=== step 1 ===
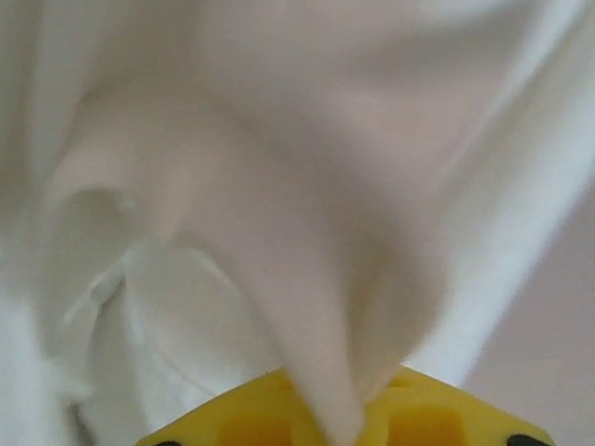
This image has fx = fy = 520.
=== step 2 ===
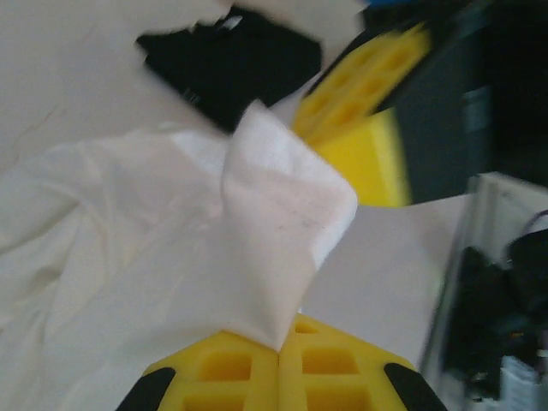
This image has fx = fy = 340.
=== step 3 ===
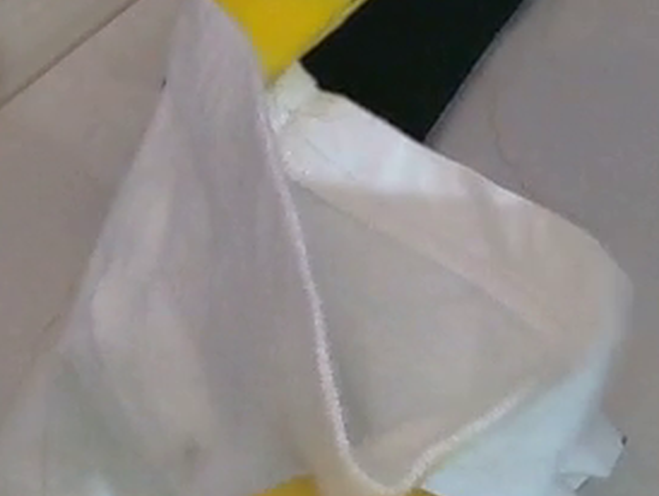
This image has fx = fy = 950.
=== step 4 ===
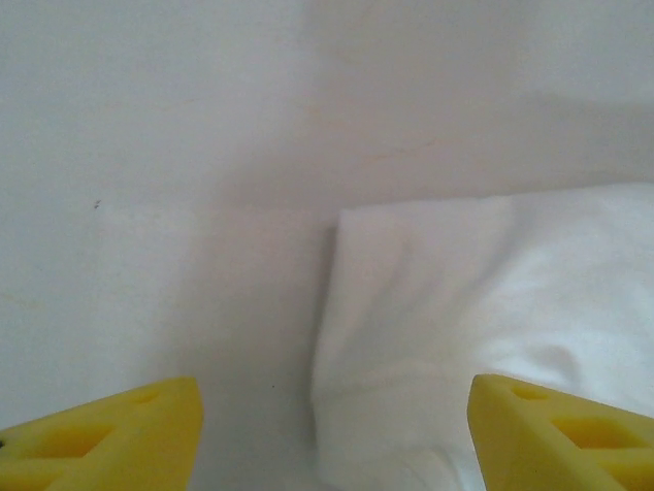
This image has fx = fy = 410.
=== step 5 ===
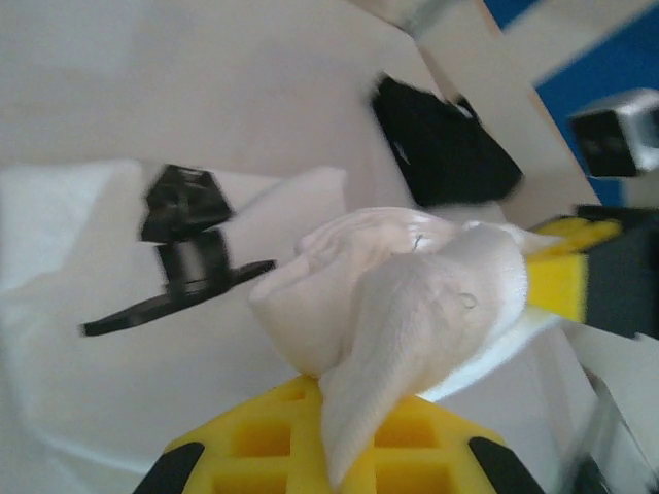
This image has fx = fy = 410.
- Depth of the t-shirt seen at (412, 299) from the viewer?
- 7.1 cm
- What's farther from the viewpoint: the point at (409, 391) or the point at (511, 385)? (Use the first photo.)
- the point at (511, 385)
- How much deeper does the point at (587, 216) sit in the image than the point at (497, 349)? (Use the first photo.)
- 9.4 cm
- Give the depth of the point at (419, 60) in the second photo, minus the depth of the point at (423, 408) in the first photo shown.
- 2.8 cm
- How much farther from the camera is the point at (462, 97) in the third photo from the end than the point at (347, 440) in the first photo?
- 49.7 cm
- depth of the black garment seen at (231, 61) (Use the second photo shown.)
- 46.6 cm
